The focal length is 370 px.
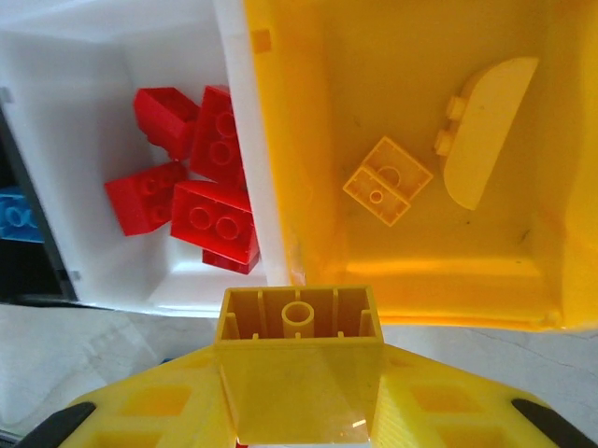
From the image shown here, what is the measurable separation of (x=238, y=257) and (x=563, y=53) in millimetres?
171

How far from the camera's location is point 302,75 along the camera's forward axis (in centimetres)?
14.6

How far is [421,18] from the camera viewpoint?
0.17 metres

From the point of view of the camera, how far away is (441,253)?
20.4cm

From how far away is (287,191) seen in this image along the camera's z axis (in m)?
0.14

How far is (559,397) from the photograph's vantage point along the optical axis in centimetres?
22.2

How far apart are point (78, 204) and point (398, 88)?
0.564 ft

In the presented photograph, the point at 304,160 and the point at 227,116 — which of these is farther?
the point at 227,116

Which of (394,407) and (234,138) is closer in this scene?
(394,407)

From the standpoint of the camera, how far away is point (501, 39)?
16.3 centimetres

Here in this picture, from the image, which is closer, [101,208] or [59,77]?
[59,77]

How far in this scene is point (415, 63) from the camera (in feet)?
0.58

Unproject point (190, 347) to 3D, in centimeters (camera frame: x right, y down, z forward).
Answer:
(-8.5, 10.0, 29.8)

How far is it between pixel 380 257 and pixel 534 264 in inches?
3.09

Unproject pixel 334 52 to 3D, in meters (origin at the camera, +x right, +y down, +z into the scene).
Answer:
(0.020, -0.087, 0.184)

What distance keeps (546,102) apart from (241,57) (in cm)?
13.7

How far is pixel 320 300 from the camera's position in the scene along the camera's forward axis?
0.289 ft
